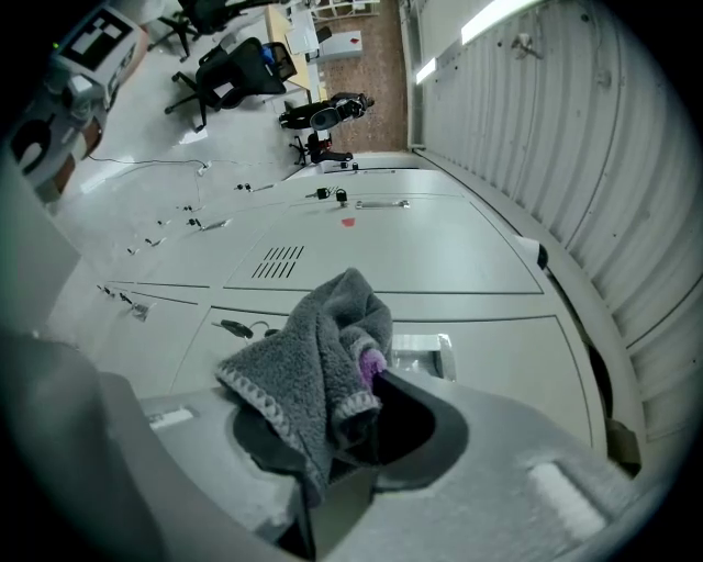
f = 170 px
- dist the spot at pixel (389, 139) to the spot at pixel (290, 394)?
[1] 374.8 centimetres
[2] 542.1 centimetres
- [2] 542.1 centimetres
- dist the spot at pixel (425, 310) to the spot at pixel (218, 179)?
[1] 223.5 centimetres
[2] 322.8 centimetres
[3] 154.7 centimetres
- [1] 223.5 centimetres
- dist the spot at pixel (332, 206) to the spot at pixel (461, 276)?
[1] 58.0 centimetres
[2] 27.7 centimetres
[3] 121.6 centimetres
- [2] 27.7 centimetres
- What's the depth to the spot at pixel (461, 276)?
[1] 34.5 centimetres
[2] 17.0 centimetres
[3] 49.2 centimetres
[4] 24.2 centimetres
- [2] 17.0 centimetres
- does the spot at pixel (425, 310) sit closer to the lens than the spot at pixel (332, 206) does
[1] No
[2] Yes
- [2] Yes
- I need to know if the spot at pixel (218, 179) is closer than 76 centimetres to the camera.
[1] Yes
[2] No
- [2] No
